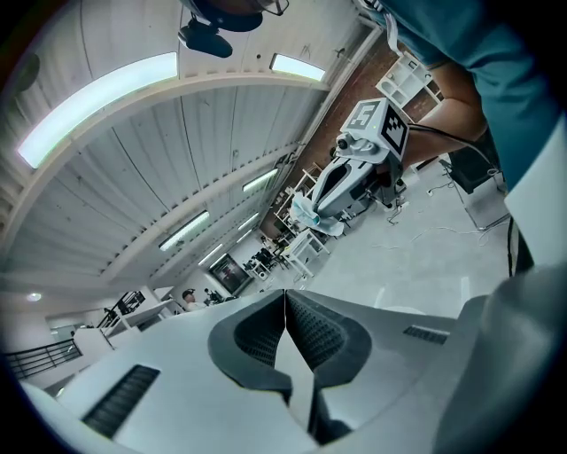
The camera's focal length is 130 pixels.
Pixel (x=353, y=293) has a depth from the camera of 1.65 metres.
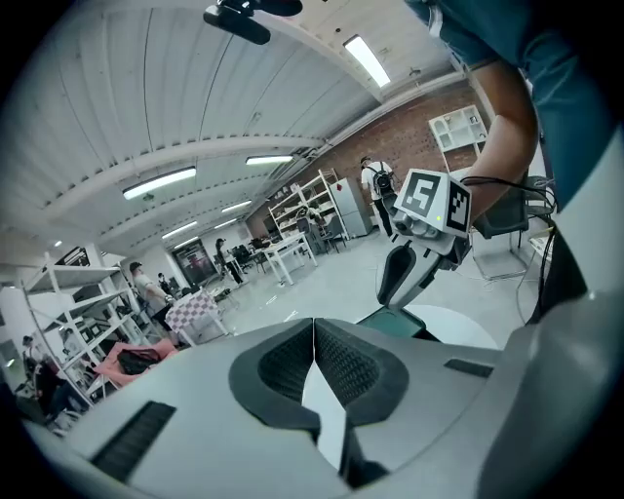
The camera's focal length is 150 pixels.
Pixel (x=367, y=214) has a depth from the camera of 4.11 metres.
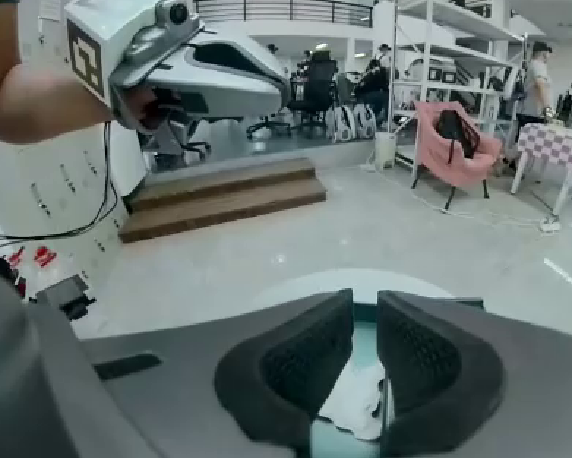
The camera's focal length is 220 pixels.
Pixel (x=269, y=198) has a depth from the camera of 1.99 metres.
